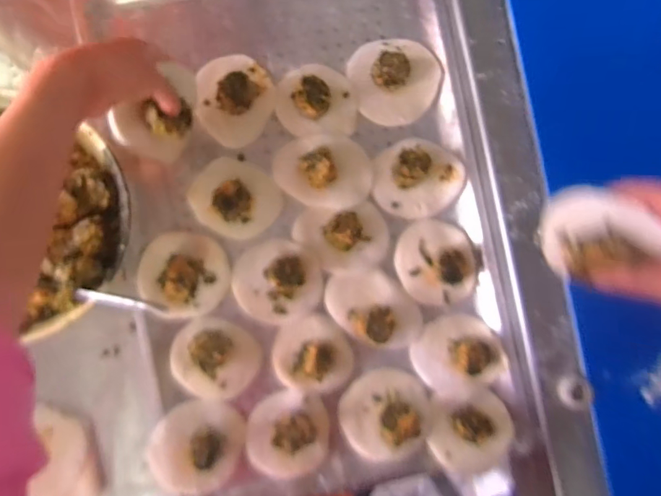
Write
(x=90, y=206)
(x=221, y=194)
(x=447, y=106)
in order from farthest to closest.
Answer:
(x=447, y=106)
(x=221, y=194)
(x=90, y=206)

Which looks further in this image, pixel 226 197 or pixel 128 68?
pixel 226 197

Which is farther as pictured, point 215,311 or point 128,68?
point 215,311

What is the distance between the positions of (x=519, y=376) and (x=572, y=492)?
0.429 ft

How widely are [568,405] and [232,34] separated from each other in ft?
1.75

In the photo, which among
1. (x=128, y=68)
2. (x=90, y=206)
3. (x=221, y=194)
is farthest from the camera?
(x=221, y=194)

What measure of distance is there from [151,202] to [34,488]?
30.7cm

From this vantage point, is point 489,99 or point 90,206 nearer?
point 90,206

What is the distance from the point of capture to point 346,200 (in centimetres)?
45.7

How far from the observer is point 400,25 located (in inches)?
18.41

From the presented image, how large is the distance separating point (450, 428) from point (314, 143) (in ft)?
1.13

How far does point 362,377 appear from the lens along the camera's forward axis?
0.46m

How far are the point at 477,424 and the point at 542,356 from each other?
10.0cm

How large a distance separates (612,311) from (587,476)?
18.0cm

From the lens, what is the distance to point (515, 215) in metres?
0.45

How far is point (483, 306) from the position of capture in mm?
469

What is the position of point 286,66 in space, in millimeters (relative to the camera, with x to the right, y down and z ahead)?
(-48, -198, 459)

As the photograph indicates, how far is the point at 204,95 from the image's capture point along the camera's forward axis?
1.455ft

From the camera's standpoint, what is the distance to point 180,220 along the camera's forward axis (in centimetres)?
44.2

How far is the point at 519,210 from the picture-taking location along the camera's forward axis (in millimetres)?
445

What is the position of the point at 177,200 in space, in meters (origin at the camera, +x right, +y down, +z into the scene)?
(-0.161, -0.050, 0.443)

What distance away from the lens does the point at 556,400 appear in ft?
1.47

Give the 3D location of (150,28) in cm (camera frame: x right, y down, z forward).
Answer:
(-18.6, -22.7, 43.4)
